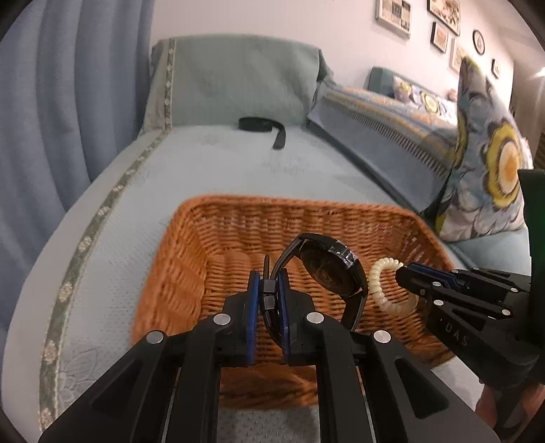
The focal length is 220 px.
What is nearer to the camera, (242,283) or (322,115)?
(242,283)

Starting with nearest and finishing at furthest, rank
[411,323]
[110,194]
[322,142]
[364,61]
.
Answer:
[411,323] → [110,194] → [322,142] → [364,61]

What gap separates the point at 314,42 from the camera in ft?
2.814

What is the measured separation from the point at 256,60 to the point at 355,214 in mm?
889

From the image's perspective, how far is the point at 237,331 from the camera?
7.1cm

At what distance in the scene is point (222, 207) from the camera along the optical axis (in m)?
0.225

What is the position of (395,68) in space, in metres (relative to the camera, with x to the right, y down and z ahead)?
(0.814, -1.002, 0.985)

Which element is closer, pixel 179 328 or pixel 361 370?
pixel 361 370

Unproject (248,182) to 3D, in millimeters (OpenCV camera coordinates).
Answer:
(-45, -75, 406)

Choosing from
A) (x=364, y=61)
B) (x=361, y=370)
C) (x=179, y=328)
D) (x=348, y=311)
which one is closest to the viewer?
(x=361, y=370)

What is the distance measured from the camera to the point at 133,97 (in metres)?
0.696

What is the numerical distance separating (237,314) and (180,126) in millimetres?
931

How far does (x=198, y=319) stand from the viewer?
0.169m

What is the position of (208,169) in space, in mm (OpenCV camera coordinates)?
(-136, -112, 442)

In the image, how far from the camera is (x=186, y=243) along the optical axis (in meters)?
0.189

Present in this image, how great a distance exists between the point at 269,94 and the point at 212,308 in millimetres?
919

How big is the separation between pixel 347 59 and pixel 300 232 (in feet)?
4.081

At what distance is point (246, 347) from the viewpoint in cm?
6.4

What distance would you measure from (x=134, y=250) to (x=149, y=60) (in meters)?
1.041

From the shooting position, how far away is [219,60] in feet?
2.381

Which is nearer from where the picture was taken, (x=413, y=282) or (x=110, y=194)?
(x=413, y=282)

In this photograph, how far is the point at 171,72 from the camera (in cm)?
69.9

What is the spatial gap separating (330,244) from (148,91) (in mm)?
1075
